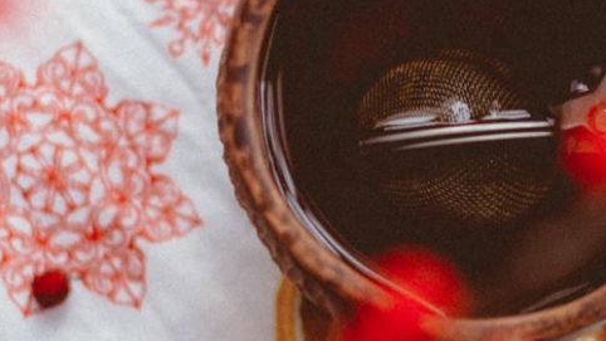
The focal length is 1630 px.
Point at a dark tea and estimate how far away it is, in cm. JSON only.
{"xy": [477, 57], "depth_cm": 34.9}
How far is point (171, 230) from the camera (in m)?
0.385
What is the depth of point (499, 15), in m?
0.346
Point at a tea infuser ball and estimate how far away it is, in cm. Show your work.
Pixel: (453, 171)
Endpoints: (397, 66), (513, 219)
Size in pixels = sqrt((513 - 397)^2 + (219 - 66)^2) = 192 px
Physical size: about 4.0 cm
Distance from the camera = focal length * physical size / size in pixels = 1630 * 4.0 / 192 = 34.0 cm
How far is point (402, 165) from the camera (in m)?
0.332
